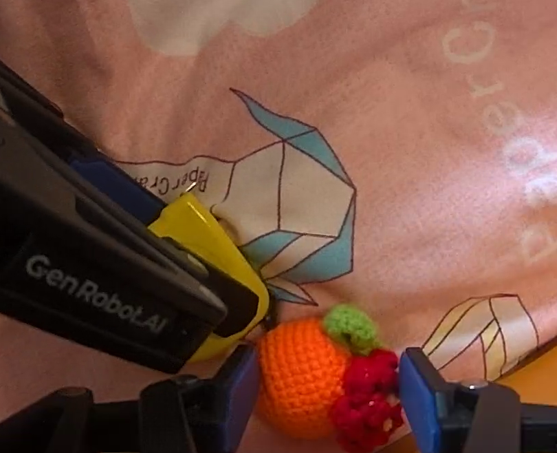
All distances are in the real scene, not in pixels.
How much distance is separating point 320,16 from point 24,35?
110 mm

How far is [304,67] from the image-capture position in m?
0.18

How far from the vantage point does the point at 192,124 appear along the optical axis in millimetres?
178

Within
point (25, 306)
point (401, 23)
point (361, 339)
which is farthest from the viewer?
point (401, 23)

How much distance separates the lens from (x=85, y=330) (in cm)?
8.8

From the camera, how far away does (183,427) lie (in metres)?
0.08

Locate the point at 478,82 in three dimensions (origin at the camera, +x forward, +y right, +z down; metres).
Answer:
(0.185, 0.077, -0.056)

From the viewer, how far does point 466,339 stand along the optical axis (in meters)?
0.18

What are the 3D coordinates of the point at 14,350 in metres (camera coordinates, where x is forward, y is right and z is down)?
(0.182, -0.106, 0.048)

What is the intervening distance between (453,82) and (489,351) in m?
0.10

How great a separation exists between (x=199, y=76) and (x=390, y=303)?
0.11m

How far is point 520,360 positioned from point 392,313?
6.0 centimetres

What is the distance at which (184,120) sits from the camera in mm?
178

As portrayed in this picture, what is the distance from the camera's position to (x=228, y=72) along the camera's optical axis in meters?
0.18

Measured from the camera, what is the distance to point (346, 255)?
179 mm

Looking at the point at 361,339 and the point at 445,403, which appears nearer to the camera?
the point at 445,403

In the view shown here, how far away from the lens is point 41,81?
0.17 metres

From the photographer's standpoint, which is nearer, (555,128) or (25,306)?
(25,306)

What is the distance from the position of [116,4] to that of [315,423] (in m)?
0.16

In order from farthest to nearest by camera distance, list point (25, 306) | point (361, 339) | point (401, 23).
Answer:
point (401, 23) > point (361, 339) > point (25, 306)

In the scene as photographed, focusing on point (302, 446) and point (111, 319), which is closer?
point (111, 319)

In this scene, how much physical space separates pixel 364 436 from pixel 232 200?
0.298 ft

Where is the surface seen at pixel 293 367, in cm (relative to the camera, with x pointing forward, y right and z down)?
(14.0, 0.4, 3.9)
